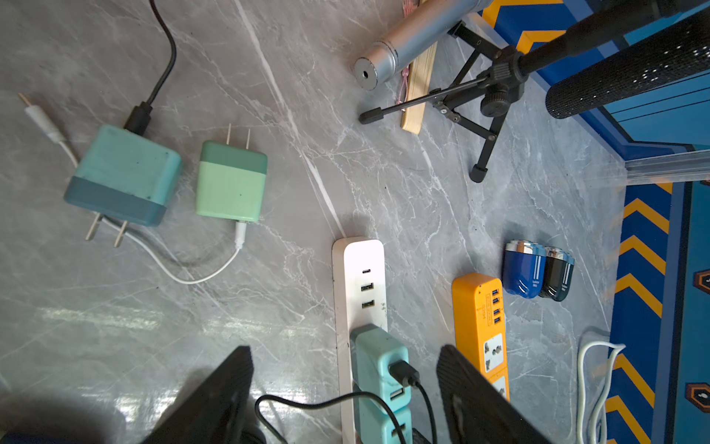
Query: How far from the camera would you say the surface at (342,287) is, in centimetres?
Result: 21.1
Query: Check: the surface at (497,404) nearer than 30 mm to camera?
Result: no
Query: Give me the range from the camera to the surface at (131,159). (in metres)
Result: 0.143
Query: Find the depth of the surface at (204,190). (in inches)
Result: 6.3
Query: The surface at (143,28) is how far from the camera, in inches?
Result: 6.5
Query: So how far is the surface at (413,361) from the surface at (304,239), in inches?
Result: 7.0
